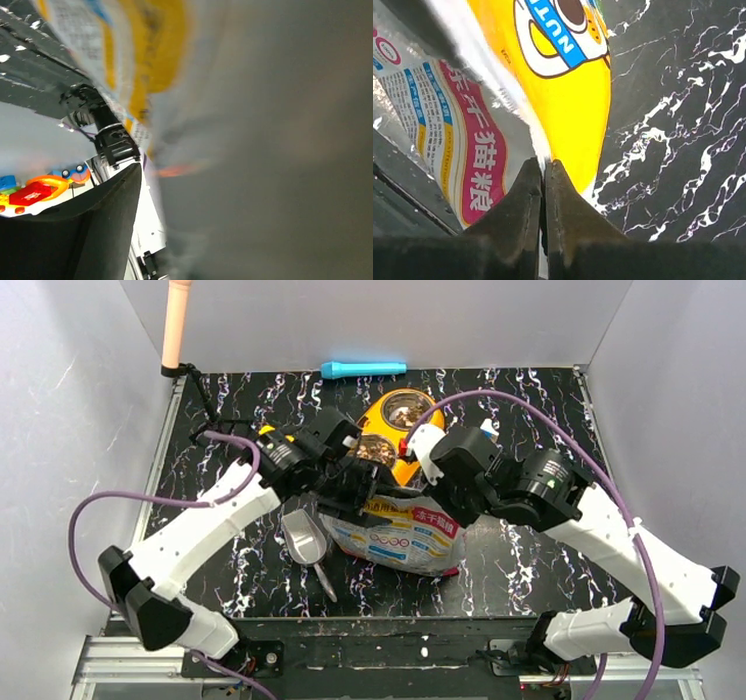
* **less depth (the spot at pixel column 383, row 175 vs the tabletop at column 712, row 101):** spot at pixel column 383, row 175
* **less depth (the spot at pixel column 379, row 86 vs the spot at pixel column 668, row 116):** spot at pixel column 379, row 86
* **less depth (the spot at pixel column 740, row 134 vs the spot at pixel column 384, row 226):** spot at pixel column 384, row 226
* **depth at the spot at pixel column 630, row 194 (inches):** 19.2
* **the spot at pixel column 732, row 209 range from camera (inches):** 21.0
